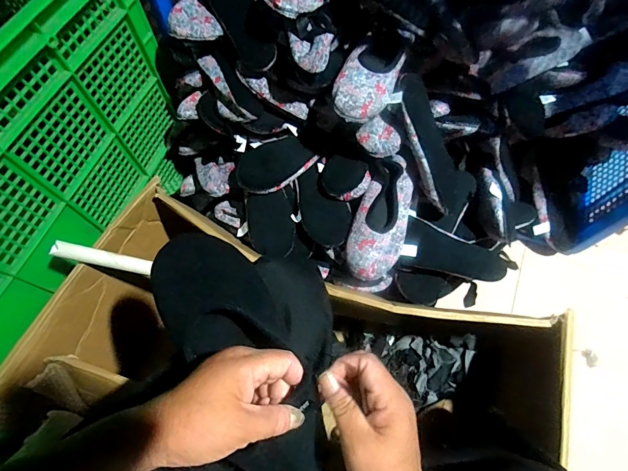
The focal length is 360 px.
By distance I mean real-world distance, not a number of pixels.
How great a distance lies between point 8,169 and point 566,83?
3.442 ft

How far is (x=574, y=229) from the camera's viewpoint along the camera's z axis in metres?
0.877

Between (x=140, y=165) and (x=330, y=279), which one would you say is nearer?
(x=330, y=279)

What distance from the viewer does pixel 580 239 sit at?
0.866m

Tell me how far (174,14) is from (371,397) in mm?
682

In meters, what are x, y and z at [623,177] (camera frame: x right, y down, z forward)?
(0.683, -0.128, 0.800)

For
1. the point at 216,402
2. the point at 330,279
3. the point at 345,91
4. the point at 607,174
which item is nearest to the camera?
the point at 216,402

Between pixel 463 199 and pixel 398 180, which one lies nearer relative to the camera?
pixel 398 180

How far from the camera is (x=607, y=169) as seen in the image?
85.4 centimetres

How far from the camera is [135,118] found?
0.739m

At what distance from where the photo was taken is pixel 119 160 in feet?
2.389

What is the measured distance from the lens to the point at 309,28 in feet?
1.958

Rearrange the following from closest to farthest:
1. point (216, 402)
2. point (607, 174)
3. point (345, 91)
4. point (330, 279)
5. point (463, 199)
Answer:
point (216, 402) < point (345, 91) < point (330, 279) < point (463, 199) < point (607, 174)

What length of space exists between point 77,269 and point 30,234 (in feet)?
0.332

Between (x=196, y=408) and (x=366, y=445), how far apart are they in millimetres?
126

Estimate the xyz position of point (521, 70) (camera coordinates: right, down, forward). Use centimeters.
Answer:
(42.4, -33.7, 73.9)

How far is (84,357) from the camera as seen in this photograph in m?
0.638

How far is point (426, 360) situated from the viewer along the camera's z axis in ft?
2.359

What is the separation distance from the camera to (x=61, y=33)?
0.534m

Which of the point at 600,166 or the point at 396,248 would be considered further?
the point at 600,166

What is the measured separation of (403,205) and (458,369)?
0.332 meters

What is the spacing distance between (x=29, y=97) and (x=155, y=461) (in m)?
0.537

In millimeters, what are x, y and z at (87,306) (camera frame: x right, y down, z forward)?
(-385, 120, 614)
